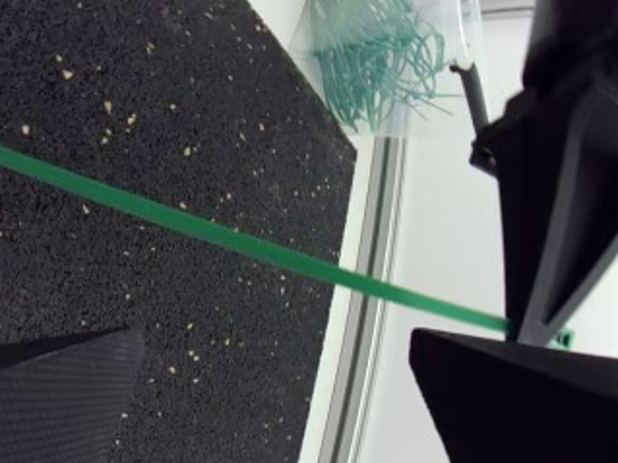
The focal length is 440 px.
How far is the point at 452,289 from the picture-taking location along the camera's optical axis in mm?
544

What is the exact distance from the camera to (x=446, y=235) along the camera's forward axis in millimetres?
576

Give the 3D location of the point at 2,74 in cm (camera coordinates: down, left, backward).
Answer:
(-7.5, 14.4, -16.2)

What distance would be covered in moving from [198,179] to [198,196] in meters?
0.012

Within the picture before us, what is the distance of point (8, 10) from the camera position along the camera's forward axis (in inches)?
6.24

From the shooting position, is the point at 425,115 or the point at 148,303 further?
the point at 425,115

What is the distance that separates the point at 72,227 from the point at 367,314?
0.397 meters

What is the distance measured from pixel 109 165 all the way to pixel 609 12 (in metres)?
0.239

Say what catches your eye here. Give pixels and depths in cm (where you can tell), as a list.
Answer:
- bin (380, 24): 36.4 cm
- tie (165, 216)

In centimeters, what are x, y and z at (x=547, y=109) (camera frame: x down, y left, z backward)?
(-3.5, -6.9, -11.1)

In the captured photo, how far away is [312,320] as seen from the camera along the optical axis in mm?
431

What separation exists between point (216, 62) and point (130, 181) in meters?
0.119

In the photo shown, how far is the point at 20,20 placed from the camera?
16.6 cm

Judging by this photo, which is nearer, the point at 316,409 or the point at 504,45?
the point at 316,409

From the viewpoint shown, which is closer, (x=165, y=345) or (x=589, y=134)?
(x=589, y=134)

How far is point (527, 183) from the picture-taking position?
0.118 meters

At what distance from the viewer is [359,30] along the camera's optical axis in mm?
376

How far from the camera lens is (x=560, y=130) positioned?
10.6 cm
